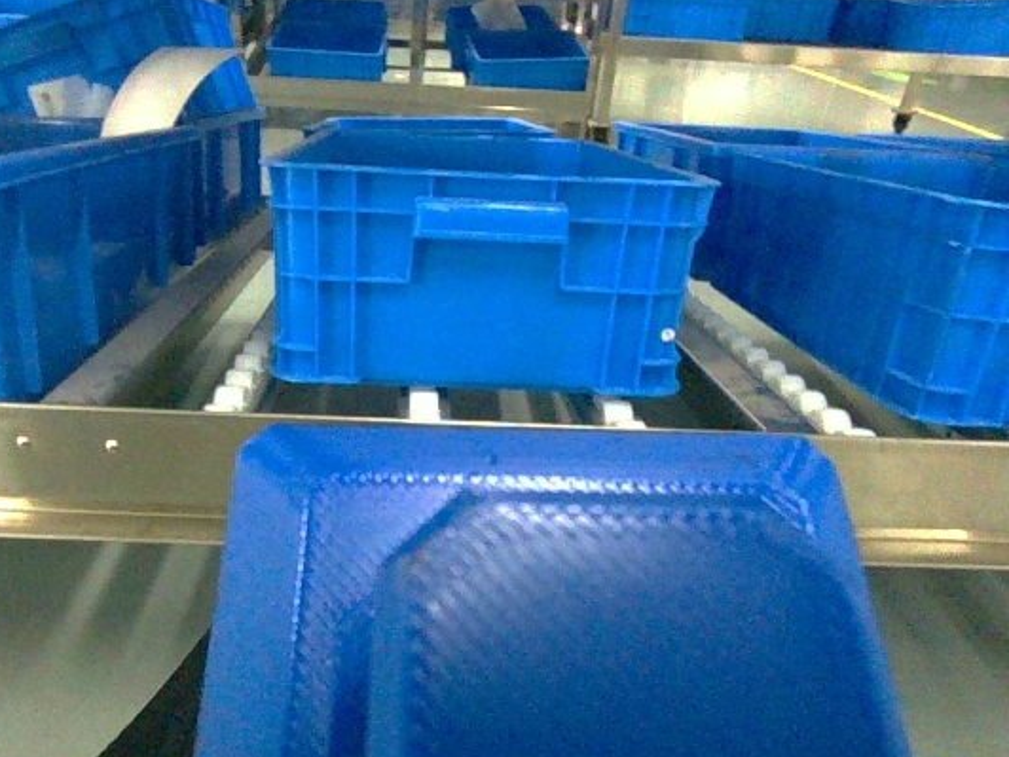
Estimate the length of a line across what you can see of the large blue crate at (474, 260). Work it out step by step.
Physical size ≈ 28.6 cm
Endpoints: (278, 253), (685, 269)
Size in pixels = sqrt((685 - 278)^2 + (269 - 253)^2) = 407 px
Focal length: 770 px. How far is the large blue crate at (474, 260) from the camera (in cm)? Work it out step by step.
Distance = focal length * physical size / size in pixels = 770 * 28.6 / 407 = 54.1 cm
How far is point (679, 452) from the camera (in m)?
0.078
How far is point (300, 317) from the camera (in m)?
0.551
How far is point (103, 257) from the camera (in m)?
0.618
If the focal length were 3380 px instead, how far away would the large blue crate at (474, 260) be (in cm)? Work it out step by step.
Distance = focal length * physical size / size in pixels = 3380 * 28.6 / 407 = 237.5 cm
